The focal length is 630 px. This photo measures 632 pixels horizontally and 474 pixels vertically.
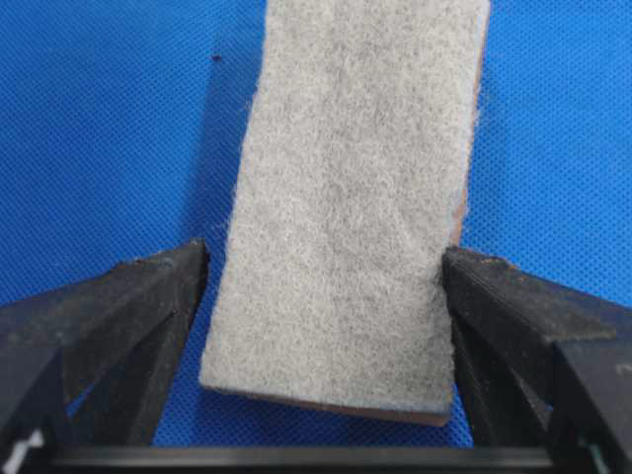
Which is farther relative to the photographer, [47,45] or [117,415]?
[47,45]

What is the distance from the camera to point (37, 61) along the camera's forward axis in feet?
0.650

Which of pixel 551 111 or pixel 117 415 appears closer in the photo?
pixel 117 415

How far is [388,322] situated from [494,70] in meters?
0.083

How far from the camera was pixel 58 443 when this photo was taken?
93 mm

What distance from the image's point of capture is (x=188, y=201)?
0.601ft

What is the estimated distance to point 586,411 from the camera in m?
0.086

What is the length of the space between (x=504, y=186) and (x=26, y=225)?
0.141 m

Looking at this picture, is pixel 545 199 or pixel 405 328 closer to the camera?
pixel 405 328

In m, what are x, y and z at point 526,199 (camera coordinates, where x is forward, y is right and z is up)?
(0.172, 0.061, 0.009)

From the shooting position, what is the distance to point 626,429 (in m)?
0.083

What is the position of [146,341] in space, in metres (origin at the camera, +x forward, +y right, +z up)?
(0.140, -0.035, -0.024)

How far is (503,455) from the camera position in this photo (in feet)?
0.305

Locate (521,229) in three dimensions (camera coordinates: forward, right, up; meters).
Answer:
(0.170, 0.059, 0.001)

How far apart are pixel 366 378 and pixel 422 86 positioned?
0.243ft

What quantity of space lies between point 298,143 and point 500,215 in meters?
0.059

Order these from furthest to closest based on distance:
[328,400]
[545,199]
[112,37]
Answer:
[112,37], [545,199], [328,400]

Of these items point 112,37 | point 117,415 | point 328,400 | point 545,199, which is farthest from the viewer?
point 112,37

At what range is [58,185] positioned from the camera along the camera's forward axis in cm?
19.0

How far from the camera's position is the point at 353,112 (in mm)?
163

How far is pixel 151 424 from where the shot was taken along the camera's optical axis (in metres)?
0.134

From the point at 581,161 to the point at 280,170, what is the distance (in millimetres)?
82

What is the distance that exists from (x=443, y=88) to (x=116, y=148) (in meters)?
0.097
